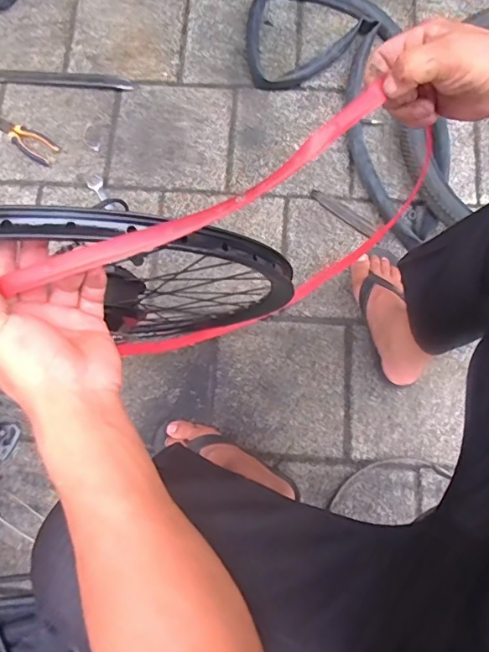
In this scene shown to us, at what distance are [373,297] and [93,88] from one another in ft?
2.36

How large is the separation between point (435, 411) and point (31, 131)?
3.126ft

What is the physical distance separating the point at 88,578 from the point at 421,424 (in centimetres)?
70.1

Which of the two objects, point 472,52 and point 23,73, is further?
point 23,73

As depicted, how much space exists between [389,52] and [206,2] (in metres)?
0.78

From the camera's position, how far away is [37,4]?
1021mm

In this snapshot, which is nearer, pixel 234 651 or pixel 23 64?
pixel 234 651

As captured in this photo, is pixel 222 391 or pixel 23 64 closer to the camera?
pixel 222 391

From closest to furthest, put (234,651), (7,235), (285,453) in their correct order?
(234,651)
(7,235)
(285,453)

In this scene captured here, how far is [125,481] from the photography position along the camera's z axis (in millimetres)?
329

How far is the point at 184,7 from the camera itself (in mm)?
1010

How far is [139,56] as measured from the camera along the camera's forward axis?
3.279 ft

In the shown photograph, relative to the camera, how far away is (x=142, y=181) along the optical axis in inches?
37.76

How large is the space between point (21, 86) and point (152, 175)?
34.6 centimetres

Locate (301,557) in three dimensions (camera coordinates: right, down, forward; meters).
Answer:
(0.045, 0.184, 0.398)

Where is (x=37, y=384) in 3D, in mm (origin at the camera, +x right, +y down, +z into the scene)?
(-140, 39, 331)

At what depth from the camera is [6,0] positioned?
98.3cm

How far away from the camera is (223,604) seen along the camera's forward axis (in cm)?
31.5

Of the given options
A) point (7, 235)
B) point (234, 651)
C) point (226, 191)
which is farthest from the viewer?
point (226, 191)

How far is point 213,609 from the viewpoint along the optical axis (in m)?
0.31

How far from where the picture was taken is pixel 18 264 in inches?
15.57

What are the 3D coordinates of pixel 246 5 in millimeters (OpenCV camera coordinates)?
(4, -687, 1012)

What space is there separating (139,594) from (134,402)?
606mm
